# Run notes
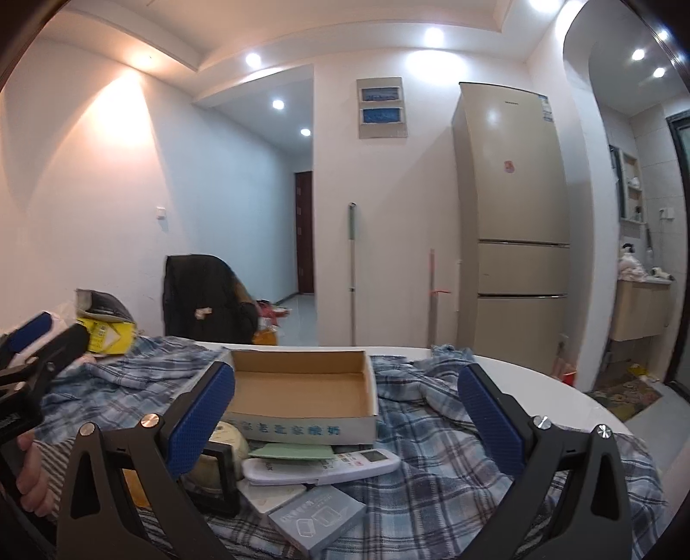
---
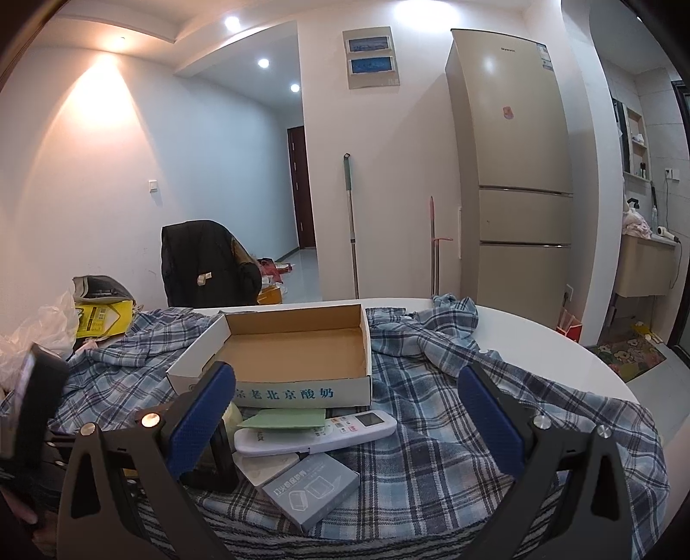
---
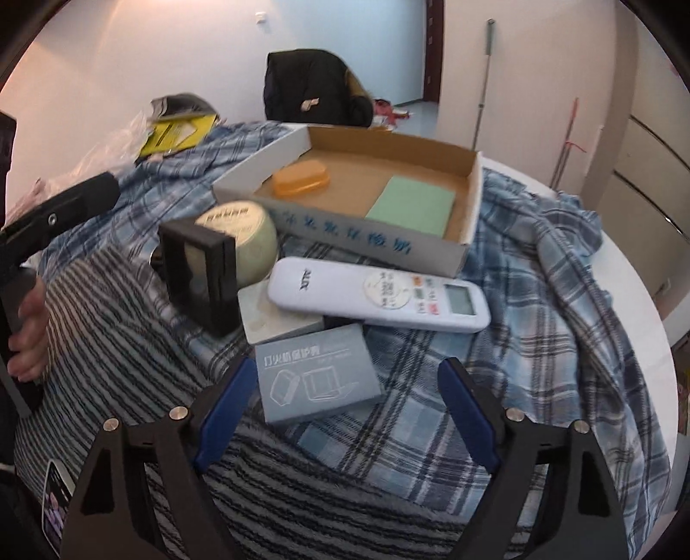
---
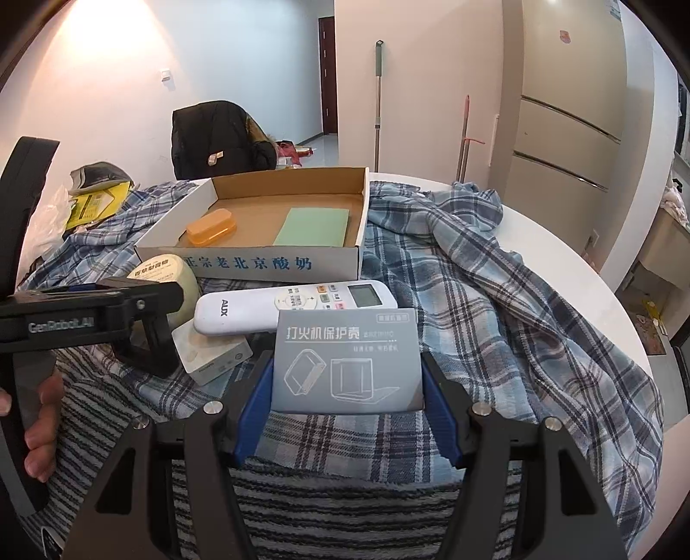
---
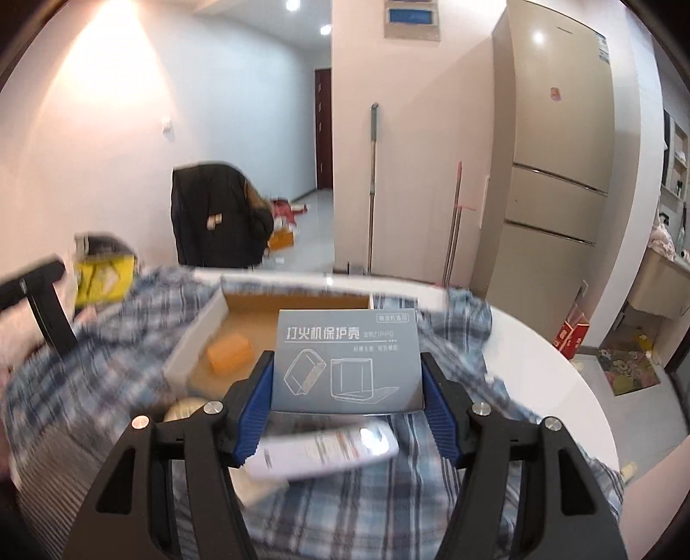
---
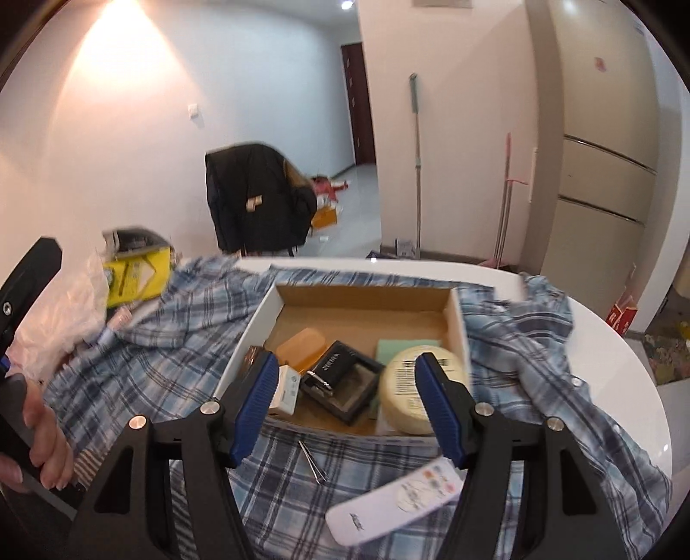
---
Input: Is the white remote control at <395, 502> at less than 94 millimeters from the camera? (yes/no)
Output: no
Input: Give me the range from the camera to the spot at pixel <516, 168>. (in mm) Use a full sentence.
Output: From the look of it, the spot at pixel <516, 168> is 1104 millimeters from the camera.
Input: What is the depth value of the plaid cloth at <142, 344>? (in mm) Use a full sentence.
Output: Relative to the camera, the plaid cloth at <142, 344> sits at a depth of 320 millimeters.
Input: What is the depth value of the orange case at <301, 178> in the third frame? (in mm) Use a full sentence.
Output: Along the camera's viewing axis, the orange case at <301, 178> in the third frame is 263 millimeters out.
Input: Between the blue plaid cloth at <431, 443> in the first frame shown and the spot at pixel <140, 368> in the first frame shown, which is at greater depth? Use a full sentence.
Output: As for the blue plaid cloth at <431, 443> in the first frame shown and the spot at pixel <140, 368> in the first frame shown, the farther away is the spot at pixel <140, 368> in the first frame shown.
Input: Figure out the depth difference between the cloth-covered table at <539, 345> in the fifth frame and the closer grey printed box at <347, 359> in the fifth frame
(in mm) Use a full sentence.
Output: Compared with the grey printed box at <347, 359> in the fifth frame, the cloth-covered table at <539, 345> in the fifth frame is farther from the lens by 232 millimeters.
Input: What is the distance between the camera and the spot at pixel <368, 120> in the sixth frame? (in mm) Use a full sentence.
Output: Along the camera's viewing axis, the spot at pixel <368, 120> in the sixth frame is 3538 millimeters out.
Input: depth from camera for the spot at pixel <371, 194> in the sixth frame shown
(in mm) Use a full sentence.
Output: Measured from the camera, the spot at pixel <371, 194> in the sixth frame shown is 2956 millimeters away.
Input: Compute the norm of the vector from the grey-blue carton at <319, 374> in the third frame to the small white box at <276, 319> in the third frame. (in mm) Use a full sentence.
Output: The vector from the grey-blue carton at <319, 374> in the third frame to the small white box at <276, 319> in the third frame has a length of 44 millimeters.
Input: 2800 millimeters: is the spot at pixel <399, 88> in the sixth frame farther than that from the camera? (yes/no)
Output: no
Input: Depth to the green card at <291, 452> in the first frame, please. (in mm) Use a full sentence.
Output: Looking through the camera, the green card at <291, 452> in the first frame is about 201 millimeters away.
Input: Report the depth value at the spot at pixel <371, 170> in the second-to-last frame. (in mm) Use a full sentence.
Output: The spot at pixel <371, 170> in the second-to-last frame sits 1449 millimeters from the camera.
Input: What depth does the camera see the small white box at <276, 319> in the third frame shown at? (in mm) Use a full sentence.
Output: The photo places the small white box at <276, 319> in the third frame shown at a depth of 156 millimeters.
